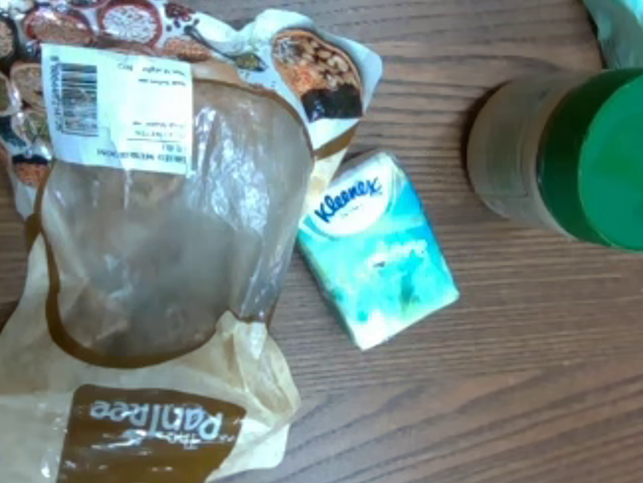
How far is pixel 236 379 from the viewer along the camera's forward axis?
25.0cm

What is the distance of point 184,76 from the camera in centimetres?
22.1

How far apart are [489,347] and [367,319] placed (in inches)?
3.50

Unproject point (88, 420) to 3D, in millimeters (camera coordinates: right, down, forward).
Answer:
(-92, 70, 243)

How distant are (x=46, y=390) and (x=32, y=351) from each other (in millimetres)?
18

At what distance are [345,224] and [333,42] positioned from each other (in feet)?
0.24

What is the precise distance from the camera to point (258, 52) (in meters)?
0.23

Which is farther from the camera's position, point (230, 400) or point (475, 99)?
point (475, 99)

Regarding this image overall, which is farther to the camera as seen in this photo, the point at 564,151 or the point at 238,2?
the point at 238,2

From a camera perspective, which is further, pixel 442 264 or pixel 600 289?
pixel 600 289

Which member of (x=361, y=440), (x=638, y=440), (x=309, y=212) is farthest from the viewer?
(x=638, y=440)

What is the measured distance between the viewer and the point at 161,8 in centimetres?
21.8

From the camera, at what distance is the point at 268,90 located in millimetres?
237

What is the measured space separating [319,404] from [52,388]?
0.430 feet

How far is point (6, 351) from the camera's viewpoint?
251mm

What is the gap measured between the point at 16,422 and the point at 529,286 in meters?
0.25

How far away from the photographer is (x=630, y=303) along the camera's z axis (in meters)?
0.35

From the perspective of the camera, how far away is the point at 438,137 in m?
0.30

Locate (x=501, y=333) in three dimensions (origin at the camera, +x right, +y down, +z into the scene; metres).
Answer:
(0.093, 0.048, 0.336)

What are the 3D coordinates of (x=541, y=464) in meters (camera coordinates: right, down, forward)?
(0.124, 0.126, 0.361)

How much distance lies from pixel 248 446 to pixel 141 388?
0.06 metres

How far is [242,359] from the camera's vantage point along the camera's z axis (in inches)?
9.97

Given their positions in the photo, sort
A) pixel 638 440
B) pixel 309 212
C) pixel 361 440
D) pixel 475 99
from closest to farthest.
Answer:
1. pixel 309 212
2. pixel 475 99
3. pixel 361 440
4. pixel 638 440
